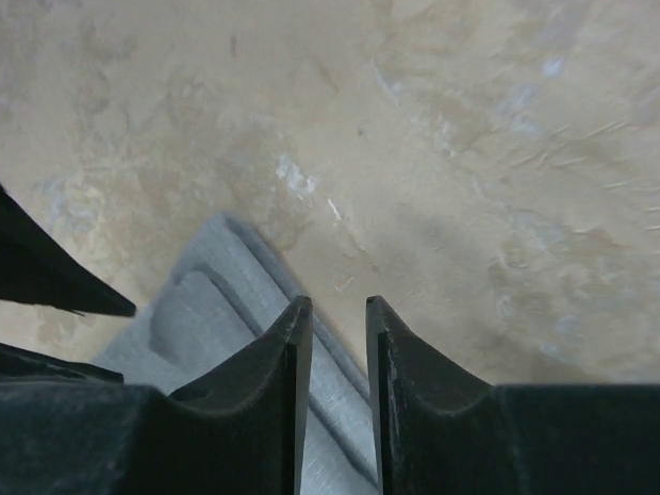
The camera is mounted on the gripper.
Between the surface at <494, 429> and the surface at <386, 313>, which is at greater depth?
Answer:
The surface at <386, 313>.
What is the depth value of the surface at <304, 139>? No need to be exact.
Answer:
Around 238 mm.
The surface at <184, 314> — depth? No need to be exact.
Answer:
Around 235 mm.
